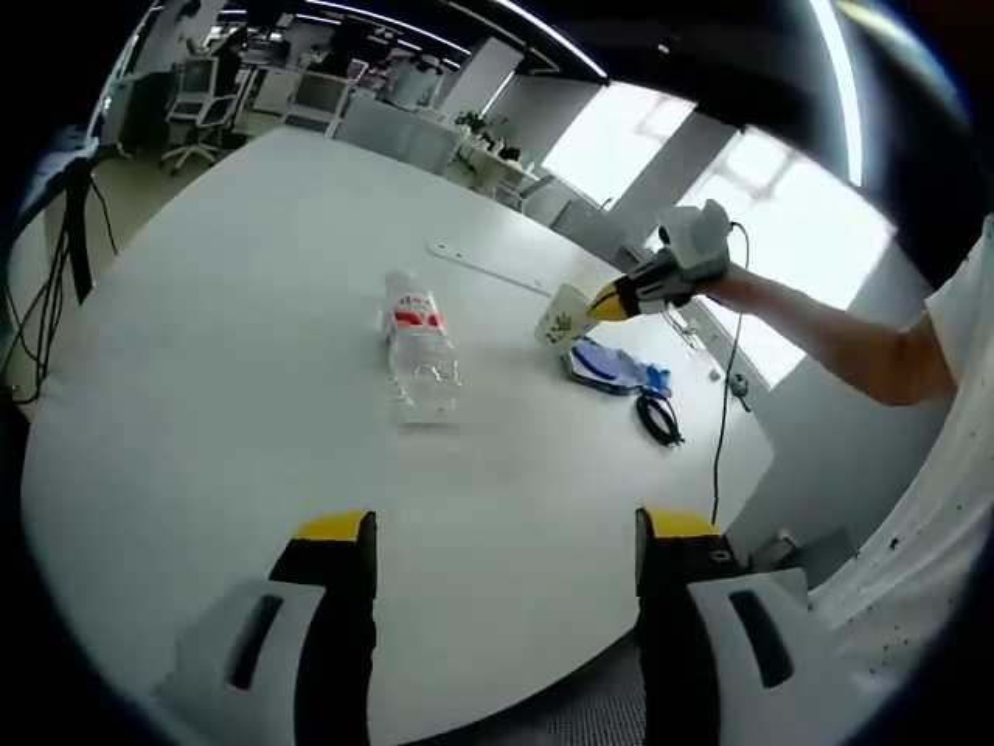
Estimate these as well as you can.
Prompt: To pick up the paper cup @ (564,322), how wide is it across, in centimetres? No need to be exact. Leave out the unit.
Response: 6

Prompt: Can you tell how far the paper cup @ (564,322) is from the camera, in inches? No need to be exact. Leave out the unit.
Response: 16

